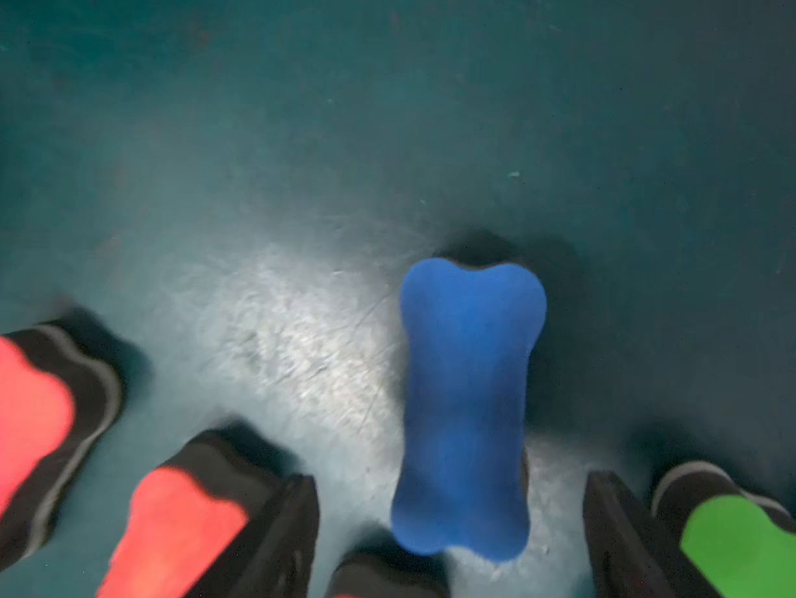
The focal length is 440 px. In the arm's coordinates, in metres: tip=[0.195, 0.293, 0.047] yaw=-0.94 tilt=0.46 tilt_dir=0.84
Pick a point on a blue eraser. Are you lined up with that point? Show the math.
Blue eraser: pixel (475, 315)
Spot straight below the gripper: (460, 475)
Gap right in the image ≈ 0.004 m
Gap up in the image ≈ 0.037 m
Image right, in the arm's axes = (cos(yaw), sin(yaw)) = (cos(-0.94), sin(-0.94)) = (0.590, -0.808)
Image up, in the arm's axes = (-sin(yaw), cos(yaw)) = (0.808, 0.590)
Move = gap right × image right + gap up × image up = 0.004 × (0.590, -0.808) + 0.037 × (0.808, 0.590) = (0.032, 0.019) m
Goal = tip + move = (0.195, 0.293) + (0.032, 0.019) = (0.227, 0.312) m
Length of the move = √(0.032² + 0.019²) = 0.037 m
Lined up (within 0.02 m)? 0.037 ≥ 0.02, so no
